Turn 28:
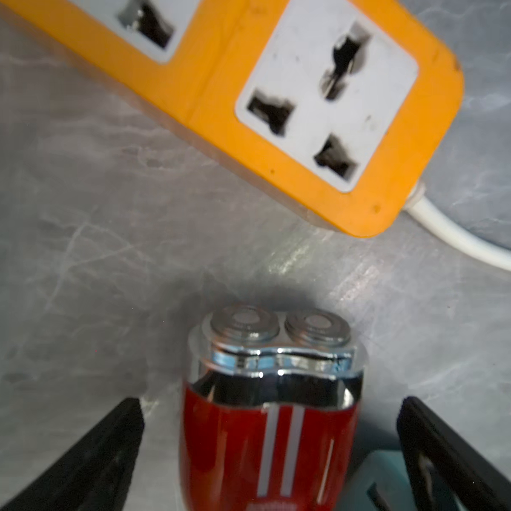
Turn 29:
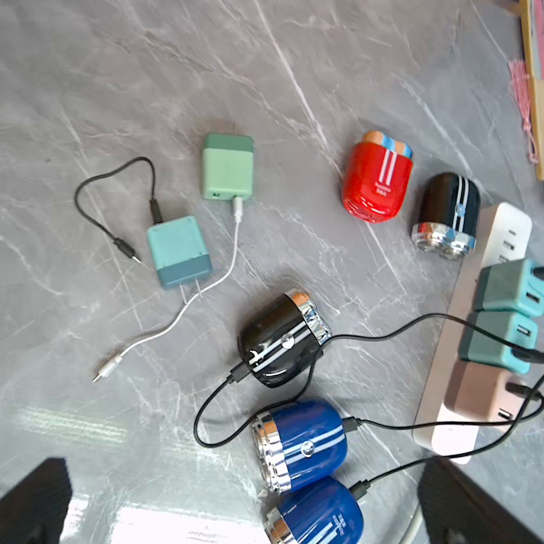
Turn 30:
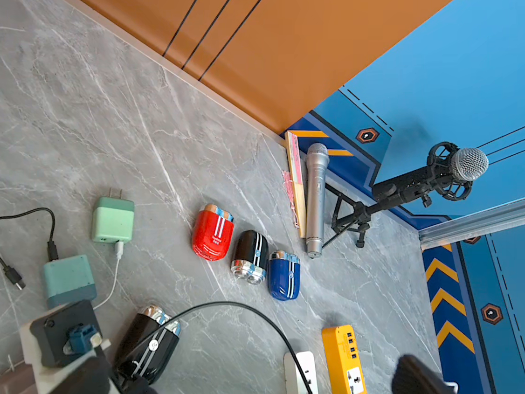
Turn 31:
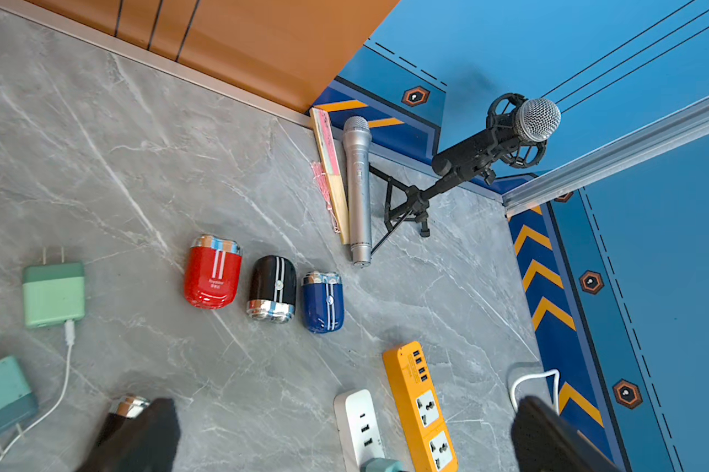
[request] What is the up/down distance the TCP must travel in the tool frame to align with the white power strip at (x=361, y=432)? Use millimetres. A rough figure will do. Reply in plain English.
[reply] I'd say 324mm down.
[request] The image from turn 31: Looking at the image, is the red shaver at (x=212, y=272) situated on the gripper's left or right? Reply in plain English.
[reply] Left for the red shaver at (x=212, y=272).
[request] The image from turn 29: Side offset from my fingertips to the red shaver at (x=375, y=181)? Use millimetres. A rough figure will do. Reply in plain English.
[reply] Estimate: 108mm to the right.
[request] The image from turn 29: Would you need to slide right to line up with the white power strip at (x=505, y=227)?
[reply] yes
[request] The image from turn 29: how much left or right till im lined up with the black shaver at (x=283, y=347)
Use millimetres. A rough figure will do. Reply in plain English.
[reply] Best guess: 27mm to the right.
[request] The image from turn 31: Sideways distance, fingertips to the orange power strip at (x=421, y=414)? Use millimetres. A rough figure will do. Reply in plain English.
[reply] Just about 95mm to the right.
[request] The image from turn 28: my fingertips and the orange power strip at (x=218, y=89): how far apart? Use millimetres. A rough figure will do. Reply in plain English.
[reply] 91mm from the fingertips.
